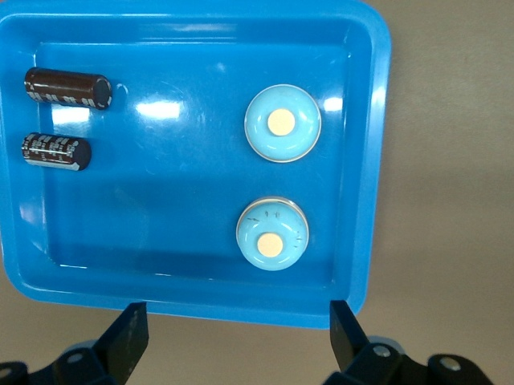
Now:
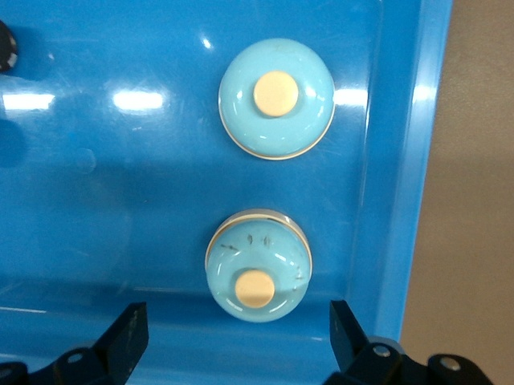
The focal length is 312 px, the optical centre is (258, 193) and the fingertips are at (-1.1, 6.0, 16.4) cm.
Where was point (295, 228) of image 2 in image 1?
[296, 207]
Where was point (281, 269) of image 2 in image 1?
[287, 233]
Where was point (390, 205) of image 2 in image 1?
[358, 190]
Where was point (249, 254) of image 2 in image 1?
[266, 223]
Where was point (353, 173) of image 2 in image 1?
[335, 170]
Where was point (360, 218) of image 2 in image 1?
[340, 200]
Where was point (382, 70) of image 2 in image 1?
[352, 101]
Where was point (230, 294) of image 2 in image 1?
[253, 249]
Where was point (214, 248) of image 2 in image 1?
[243, 220]
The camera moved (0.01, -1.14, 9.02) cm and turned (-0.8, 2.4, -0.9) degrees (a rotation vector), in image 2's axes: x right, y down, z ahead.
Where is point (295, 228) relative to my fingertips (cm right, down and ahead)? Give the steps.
Match in image 1: (296, 207)
Lens distortion: small
With the camera's turn undone = (296, 207) rotated by (0.8, -2.4, 0.9) degrees = (283, 203)
Parallax in y = 203 − 228 = -25 px
Pixels from centre = 203 − 193 = 10 px
Depth = (focal length × move down − pixels from centre × move ahead) / parallax = (312 × (-1.14) − 10 × 9.02) / (-25) = (-355.68 − 90.2) / (-25) = -445.88 / (-25) = 17.8 cm
Right of the camera = (x − centre x) × depth / focal length = (295 − 258) × 17.8 / 312 = 2.1 cm
Down from the camera = (y − centre y) × depth / focal length = (228 − 193) × 17.8 / 312 = 2.0 cm
Offset = (right, down, depth) − fingertips = (2.1, 2.0, 17.8) − (-1.1, 6.0, 16.4) = (3.2, -4.0, 1.4) cm
Between the fingers? no
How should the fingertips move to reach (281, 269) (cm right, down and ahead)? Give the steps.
Match in image 1: (287, 233)
Lens distortion: small
With the camera's turn undone = (287, 233) rotated by (0.8, -2.4, 0.9) degrees = (273, 229)
Parallax in y = 229 − 269 = -40 px
Pixels from centre = 229 − 193 = 36 px
Depth = (focal length × move down − pixels from centre × move ahead) / parallax = (312 × (-1.14) − 36 × 9.02) / (-40) = (-355.68 − 324.72) / (-40) = -680.4 / (-40) = 17.0 cm
Right of the camera = (x − centre x) × depth / focal length = (281 − 258) × 17.0 / 312 = 1.3 cm
Down from the camera = (y − centre y) × depth / focal length = (269 − 193) × 17.0 / 312 = 4.1 cm
Offset = (right, down, depth) − fingertips = (1.3, 4.1, 17.0) − (-1.1, 6.0, 16.4) = (2.4, -1.9, 0.6) cm
Between the fingers? maybe
